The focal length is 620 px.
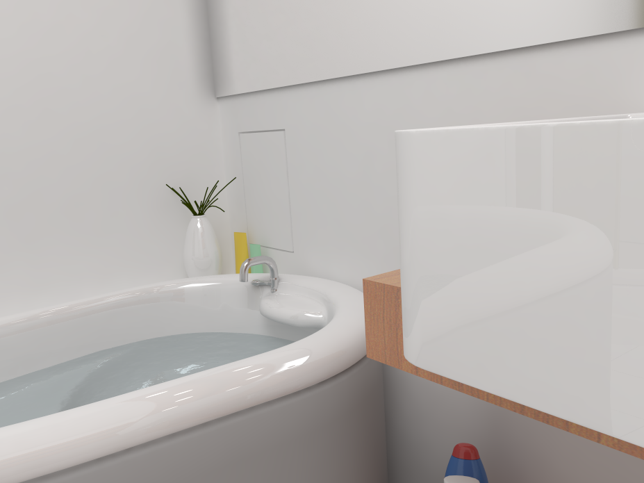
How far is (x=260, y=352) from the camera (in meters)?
1.43

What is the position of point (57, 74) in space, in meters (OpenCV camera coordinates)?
(-0.68, -0.43, 1.59)

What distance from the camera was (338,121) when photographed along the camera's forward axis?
1448 mm

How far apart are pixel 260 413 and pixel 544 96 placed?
695 mm

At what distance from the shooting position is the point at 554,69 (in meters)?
1.00

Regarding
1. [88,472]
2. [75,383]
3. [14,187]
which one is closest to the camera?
[88,472]

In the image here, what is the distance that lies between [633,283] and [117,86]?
156 cm

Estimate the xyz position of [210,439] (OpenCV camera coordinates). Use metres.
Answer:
(-0.17, 0.30, 0.93)

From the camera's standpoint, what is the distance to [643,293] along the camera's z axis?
0.40 metres

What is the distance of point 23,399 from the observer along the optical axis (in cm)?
124

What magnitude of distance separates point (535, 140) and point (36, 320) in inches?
49.5

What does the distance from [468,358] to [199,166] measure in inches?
57.6

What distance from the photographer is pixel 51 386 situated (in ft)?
4.25

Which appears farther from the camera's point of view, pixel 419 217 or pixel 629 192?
pixel 419 217

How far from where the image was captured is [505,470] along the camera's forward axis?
48.0 inches

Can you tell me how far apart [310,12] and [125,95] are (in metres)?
0.59

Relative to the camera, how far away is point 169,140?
1792 mm

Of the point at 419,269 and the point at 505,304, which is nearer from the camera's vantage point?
the point at 505,304

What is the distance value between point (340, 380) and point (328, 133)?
25.5 inches

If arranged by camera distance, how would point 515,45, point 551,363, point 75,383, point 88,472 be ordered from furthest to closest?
point 75,383, point 515,45, point 88,472, point 551,363

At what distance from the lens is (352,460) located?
1118mm

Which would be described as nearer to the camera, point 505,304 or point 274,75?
point 505,304

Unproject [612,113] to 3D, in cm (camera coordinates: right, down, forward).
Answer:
(44, -20, 94)
